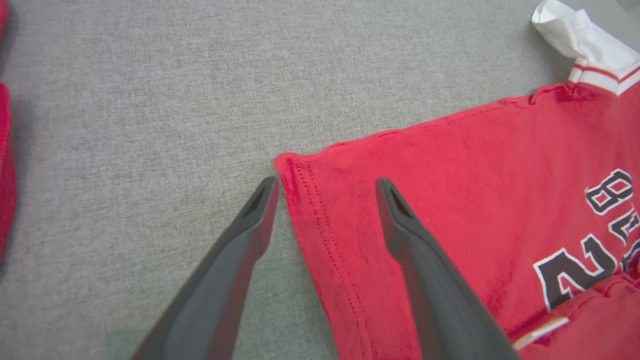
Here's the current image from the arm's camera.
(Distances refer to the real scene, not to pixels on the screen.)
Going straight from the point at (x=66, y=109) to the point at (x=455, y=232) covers 9 inches.
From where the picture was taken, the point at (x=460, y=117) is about 7 inches away.
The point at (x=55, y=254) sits 4 inches from the camera.
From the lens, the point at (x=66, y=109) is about 5 inches away.
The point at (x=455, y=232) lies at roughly 6 inches from the camera.
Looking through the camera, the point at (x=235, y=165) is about 5 inches away.
